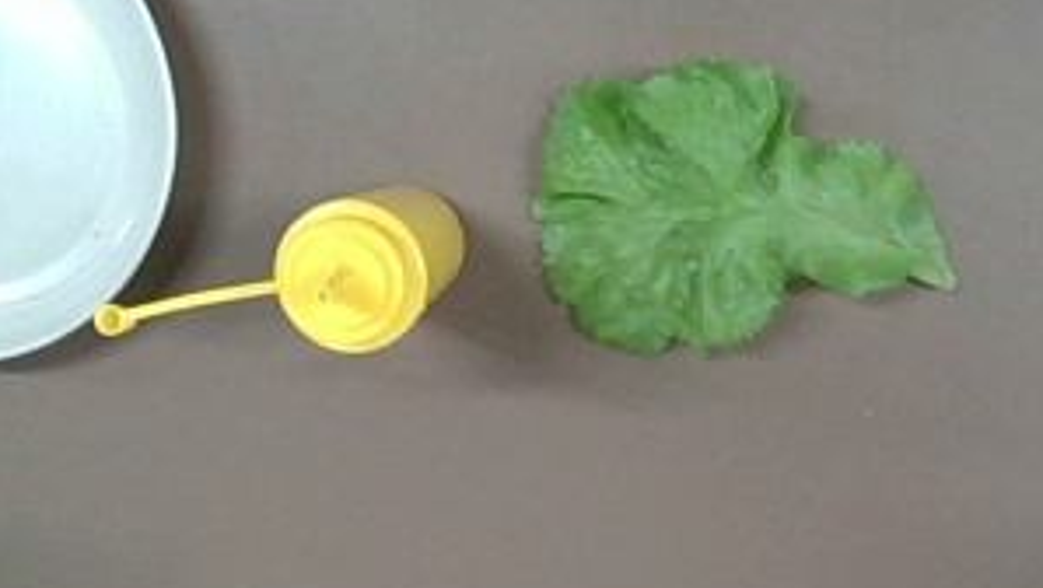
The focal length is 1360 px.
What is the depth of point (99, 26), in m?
0.535
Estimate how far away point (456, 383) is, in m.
0.573
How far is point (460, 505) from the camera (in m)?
0.586
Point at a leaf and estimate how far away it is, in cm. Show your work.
Location: (687, 208)
Endpoints: (541, 236), (906, 166)
Span in the image = sqrt((906 - 541)^2 + (236 - 166)^2) = 372 px
True span ≈ 14.8 cm
Depth = focal length * true span / span in the image = 1360 * 14.8 / 372 = 54.1 cm
